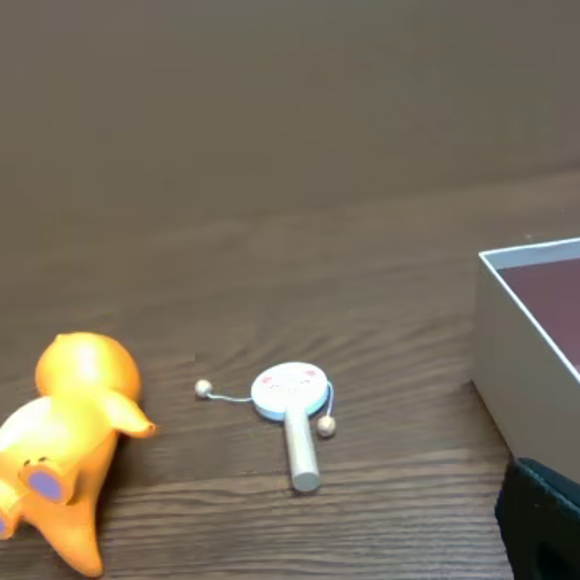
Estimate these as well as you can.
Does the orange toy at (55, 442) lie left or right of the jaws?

It's left for the orange toy at (55, 442).

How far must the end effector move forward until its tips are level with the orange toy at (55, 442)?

Still 12.0 cm.

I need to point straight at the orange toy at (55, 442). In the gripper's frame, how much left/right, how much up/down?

Move the gripper 9.1 cm left and 10.1 cm down.

